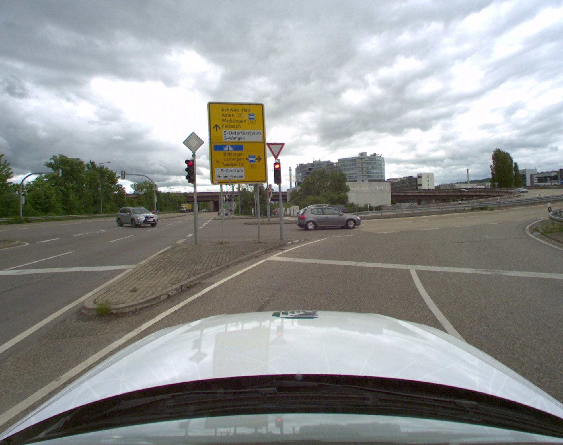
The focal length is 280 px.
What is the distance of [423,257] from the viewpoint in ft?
25.4

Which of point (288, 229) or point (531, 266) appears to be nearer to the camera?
point (531, 266)

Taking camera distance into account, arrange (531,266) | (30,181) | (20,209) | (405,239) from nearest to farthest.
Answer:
1. (531,266)
2. (405,239)
3. (20,209)
4. (30,181)

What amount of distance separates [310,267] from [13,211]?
144ft

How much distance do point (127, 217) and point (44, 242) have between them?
9648mm

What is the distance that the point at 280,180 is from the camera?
11.8 meters

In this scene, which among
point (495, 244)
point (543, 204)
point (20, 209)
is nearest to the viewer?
point (495, 244)

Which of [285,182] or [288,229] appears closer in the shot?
[285,182]

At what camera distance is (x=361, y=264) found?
7.09 meters

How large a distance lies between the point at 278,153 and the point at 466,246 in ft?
26.5

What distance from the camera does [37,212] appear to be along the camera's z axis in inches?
1541

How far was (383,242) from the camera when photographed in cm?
1087

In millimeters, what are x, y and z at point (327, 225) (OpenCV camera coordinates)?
(2914, 172, 17429)

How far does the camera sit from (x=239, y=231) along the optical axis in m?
18.5

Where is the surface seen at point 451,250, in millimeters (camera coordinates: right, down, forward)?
(5441, 866, 8742)

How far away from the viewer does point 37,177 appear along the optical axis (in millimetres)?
40938

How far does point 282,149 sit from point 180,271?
26.0 ft

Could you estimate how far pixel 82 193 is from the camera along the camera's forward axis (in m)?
49.0

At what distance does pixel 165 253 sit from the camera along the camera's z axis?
8672 mm

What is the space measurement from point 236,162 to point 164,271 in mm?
5989

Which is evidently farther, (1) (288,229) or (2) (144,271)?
(1) (288,229)

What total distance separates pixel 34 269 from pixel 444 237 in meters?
14.2

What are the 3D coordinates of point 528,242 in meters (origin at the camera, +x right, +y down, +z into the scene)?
(8.97, 0.71, 9.84)
